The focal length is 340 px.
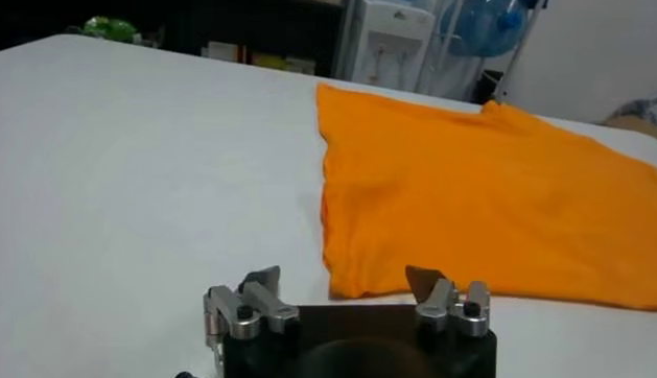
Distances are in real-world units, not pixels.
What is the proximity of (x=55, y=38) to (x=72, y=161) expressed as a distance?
1.371 feet

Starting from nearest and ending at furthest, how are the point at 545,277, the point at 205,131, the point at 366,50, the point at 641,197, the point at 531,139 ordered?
1. the point at 545,277
2. the point at 205,131
3. the point at 641,197
4. the point at 531,139
5. the point at 366,50

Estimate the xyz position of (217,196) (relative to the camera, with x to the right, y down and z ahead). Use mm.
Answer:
(-98, 7, 304)

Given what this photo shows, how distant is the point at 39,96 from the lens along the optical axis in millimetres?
402

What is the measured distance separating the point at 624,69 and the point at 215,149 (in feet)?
8.056

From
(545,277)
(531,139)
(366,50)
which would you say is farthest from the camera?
(366,50)

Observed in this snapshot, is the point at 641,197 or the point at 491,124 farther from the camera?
the point at 491,124

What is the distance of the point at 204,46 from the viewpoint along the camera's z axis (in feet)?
5.575

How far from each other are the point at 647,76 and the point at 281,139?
2.499 metres

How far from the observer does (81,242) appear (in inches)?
9.26

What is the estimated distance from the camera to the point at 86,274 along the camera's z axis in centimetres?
21.5

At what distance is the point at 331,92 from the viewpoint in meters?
0.571

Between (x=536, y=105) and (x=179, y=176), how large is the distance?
2.238 meters

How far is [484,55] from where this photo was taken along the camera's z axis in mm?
1494

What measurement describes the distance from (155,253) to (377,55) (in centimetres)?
141.0

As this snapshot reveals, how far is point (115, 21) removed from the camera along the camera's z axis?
1.472m

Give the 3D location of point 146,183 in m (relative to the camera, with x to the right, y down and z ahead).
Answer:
(-0.161, -0.005, 0.303)

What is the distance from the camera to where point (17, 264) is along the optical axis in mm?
213

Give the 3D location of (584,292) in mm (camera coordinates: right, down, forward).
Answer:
(209, 85, 275)

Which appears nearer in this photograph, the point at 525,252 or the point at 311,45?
the point at 525,252

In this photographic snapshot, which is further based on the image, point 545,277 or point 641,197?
point 641,197

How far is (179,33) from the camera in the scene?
66.08 inches

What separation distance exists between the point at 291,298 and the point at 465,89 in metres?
1.998
